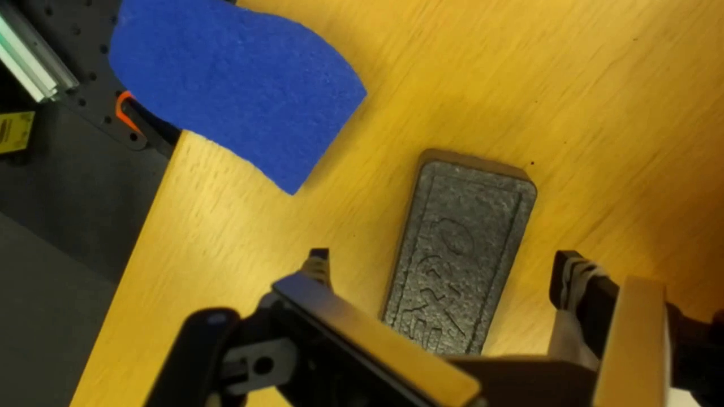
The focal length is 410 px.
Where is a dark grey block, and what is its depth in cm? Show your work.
Pixel: (452, 254)
Opposite edges: (401, 238), (508, 275)
Size in pixels = √((508 − 401)² + (275 − 238)²) = 113 px
Actual size ≈ 5.0 cm
Depth = focal length × actual size ÷ size in pixels = 410 × 5.0 ÷ 113 = 18.1 cm
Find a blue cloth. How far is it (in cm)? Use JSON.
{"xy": [238, 78], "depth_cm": 17.9}
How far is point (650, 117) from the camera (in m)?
0.19
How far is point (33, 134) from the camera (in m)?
0.39
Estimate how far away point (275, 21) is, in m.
0.17
